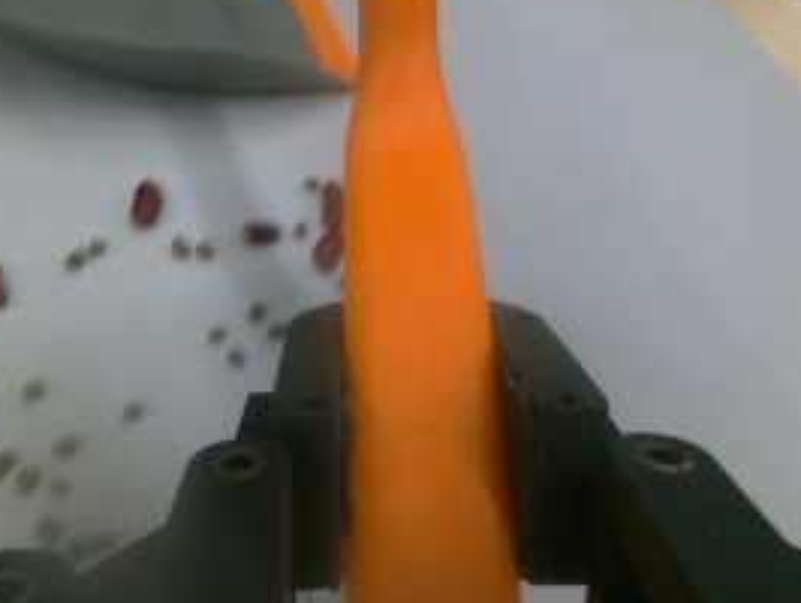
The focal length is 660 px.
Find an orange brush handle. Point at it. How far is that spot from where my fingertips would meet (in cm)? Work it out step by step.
Where the fingertips would meet: at (402, 368), depth ≈ 11.2 cm
Orange brush handle: at (435, 589), depth ≈ 7.5 cm
Forward = object depth - fingertip depth = 7.5 - 11.2 = -3.7 cm
Right of the fingertips ≈ 0.1 cm
Down from the fingertips ≈ 2.3 cm
Straight-line distance = √(forward² + right² + down²) = √((-3.7)² + 0.1² + 2.3²) = 4.4 cm
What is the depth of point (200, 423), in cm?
16.8
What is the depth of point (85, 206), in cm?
19.6
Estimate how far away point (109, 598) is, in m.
0.063
